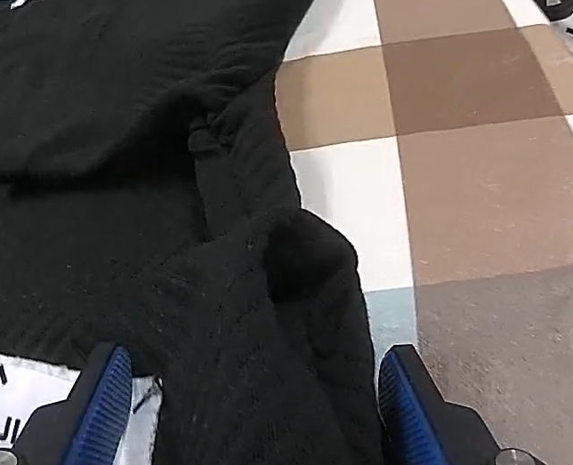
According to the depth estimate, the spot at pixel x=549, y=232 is 7 inches from the camera.
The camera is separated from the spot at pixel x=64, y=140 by 9 inches.
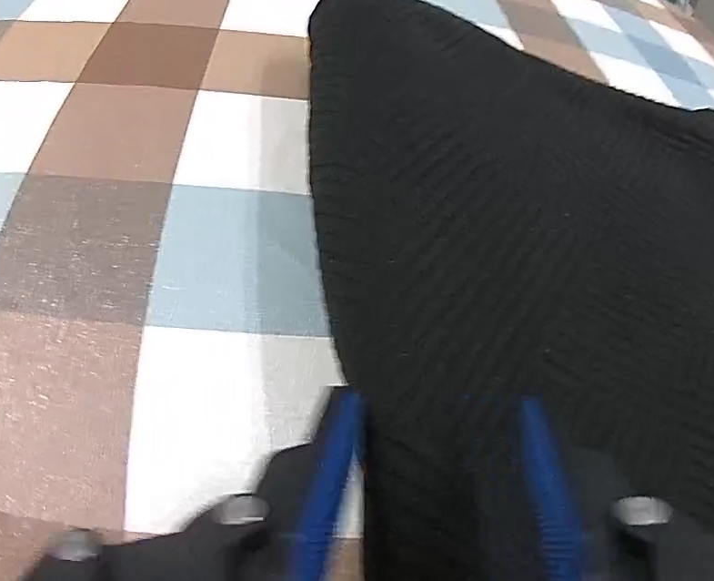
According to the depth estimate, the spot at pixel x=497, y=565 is 5 inches from the camera.
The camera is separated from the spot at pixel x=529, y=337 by 7 inches.
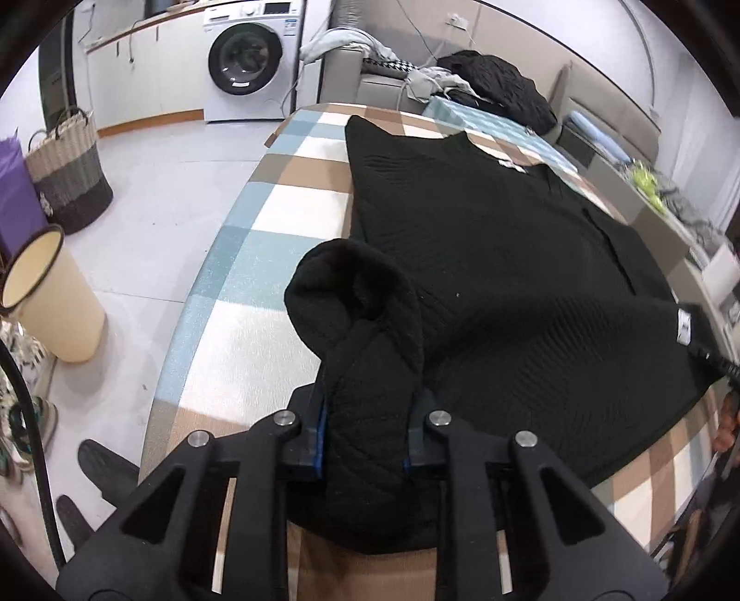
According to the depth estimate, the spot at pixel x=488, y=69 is 52 inches from the camera.
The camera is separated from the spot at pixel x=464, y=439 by 3 inches.
